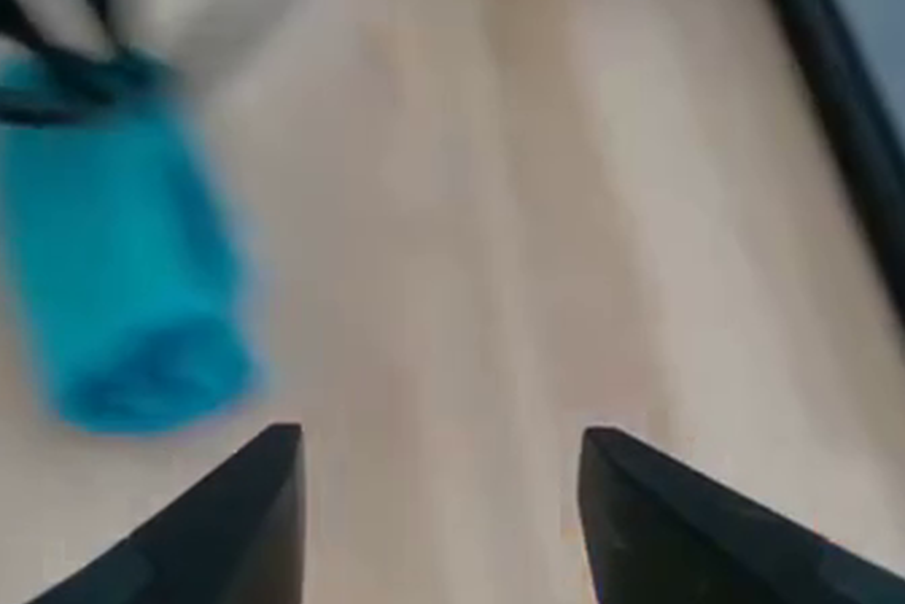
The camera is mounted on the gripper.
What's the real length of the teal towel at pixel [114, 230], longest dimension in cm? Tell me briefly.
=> Around 10.8 centimetres long.
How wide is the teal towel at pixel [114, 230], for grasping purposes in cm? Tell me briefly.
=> Somewhere near 7.3 centimetres.
